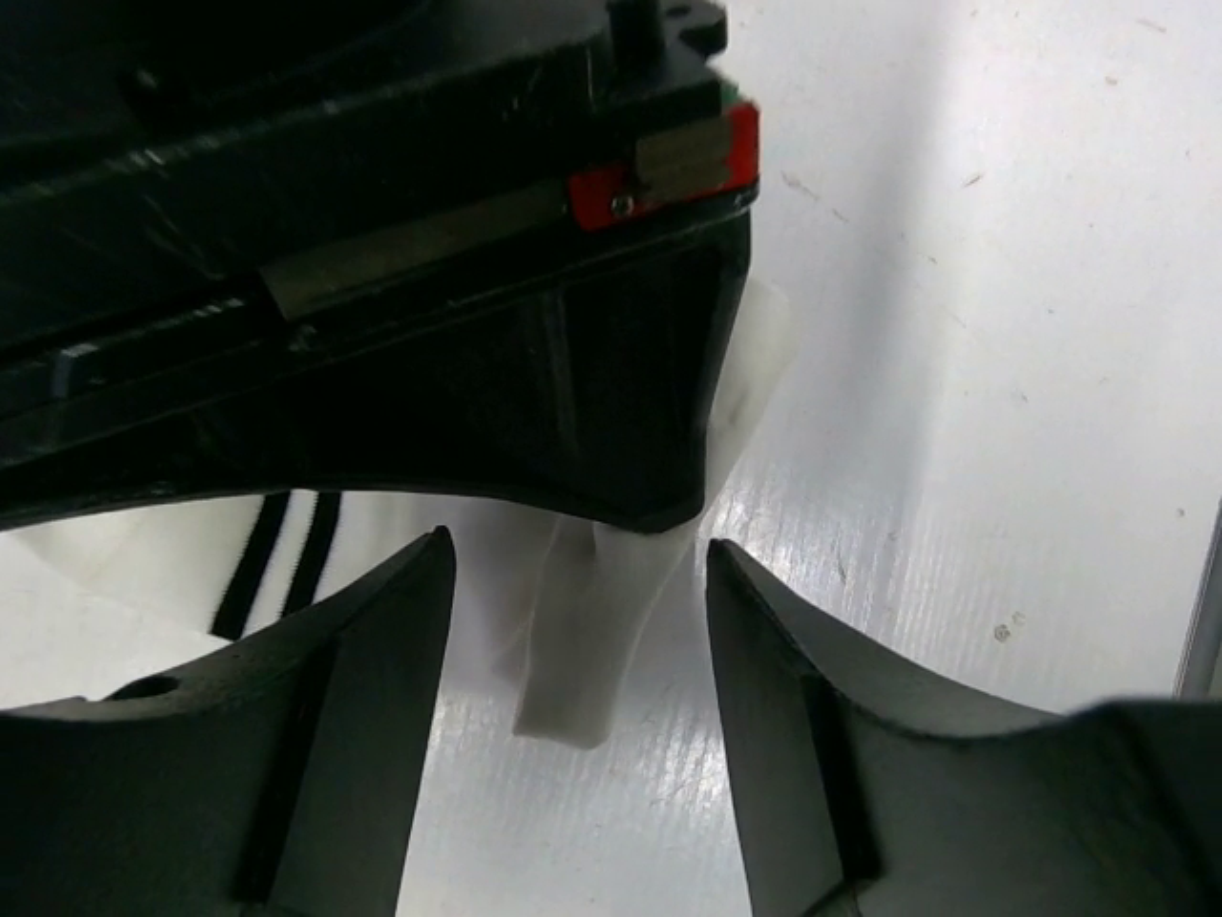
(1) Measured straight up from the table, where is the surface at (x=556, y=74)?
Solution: 10.7 centimetres.
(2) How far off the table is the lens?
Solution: 16.8 centimetres.
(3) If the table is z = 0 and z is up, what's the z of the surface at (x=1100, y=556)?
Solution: 0.0 centimetres.
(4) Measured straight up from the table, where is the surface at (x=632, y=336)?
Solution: 6.9 centimetres.
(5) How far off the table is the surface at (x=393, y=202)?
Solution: 10.4 centimetres.
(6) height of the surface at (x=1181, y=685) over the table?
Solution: 0.0 centimetres.
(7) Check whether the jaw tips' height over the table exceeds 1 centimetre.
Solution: Yep.
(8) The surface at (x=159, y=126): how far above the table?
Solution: 11.1 centimetres.
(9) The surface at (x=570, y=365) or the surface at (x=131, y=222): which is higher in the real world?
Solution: The surface at (x=131, y=222).
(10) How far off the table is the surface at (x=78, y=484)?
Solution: 8.6 centimetres.
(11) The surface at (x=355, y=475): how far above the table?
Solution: 6.7 centimetres.
